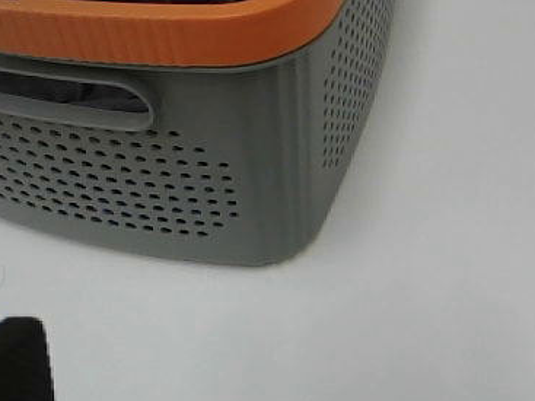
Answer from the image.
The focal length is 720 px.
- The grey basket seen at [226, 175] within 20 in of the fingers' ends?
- Yes.
